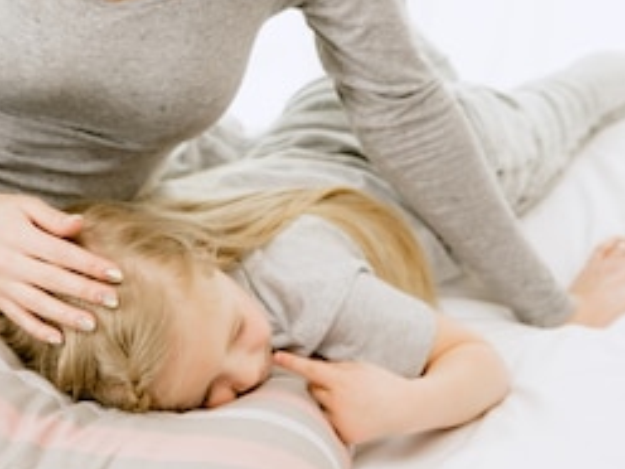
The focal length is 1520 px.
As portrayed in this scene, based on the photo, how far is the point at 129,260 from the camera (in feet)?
4.19

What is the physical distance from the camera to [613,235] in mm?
1778

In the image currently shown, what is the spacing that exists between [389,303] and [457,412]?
0.12 m

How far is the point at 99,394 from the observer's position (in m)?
1.28

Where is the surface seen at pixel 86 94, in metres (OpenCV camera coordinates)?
(-0.21, -0.13, 1.38)

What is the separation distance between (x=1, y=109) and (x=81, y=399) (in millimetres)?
303

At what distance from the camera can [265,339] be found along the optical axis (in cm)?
136

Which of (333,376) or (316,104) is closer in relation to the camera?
(333,376)

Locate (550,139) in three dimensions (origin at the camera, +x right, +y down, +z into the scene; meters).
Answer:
(0.28, -0.11, 1.83)

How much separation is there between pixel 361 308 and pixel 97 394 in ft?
0.88

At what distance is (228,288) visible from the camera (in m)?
1.33

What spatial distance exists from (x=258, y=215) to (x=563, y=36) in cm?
147

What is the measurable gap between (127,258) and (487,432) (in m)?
0.36

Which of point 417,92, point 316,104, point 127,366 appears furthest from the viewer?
point 316,104

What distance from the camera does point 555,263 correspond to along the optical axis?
1.76 m

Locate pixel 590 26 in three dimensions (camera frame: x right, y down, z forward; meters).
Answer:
(0.51, -0.38, 2.83)

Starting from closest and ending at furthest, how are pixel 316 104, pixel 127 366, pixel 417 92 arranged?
pixel 127 366
pixel 417 92
pixel 316 104

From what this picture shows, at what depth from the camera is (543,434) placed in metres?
1.35

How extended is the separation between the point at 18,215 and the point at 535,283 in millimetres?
599

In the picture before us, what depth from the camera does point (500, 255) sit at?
1.59m

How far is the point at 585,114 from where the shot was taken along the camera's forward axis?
75.4 inches

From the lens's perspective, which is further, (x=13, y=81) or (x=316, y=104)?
(x=316, y=104)

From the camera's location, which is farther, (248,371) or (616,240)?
(616,240)
